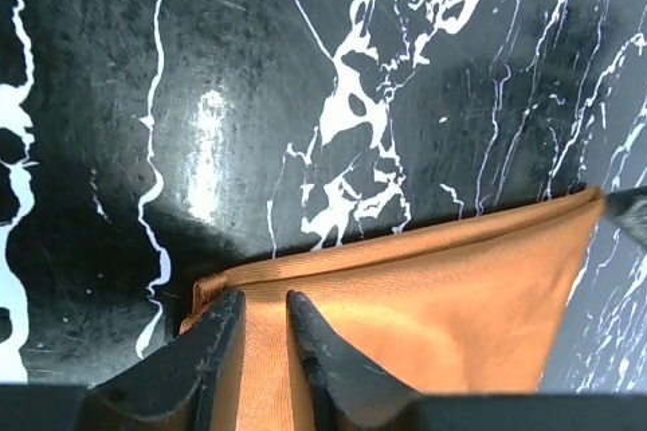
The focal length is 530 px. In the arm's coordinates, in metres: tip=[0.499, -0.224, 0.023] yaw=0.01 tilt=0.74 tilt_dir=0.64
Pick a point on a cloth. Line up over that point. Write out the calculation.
Cloth: pixel (453, 304)
Going straight down, the gripper lands at: (250, 290)
Error right in the image ≈ 0.104 m
Error up in the image ≈ -0.043 m
Image right, in the arm's axes = (cos(yaw), sin(yaw)) = (cos(0.01), sin(0.01)) = (1.000, 0.010)
Image up, in the arm's axes = (-sin(yaw), cos(yaw)) = (-0.010, 1.000)
Move = error right * image right + error up * image up = 0.104 * (1.000, 0.010) + (-0.043) * (-0.010, 1.000) = (0.104, -0.042) m
New position = tip + move = (0.499, -0.224) + (0.104, -0.042) = (0.603, -0.266) m
Length of the move = sqrt(0.104^2 + (-0.042)^2) = 0.112 m
Lined up before moving (within 0.02 m)? 0.112 >= 0.02, so no
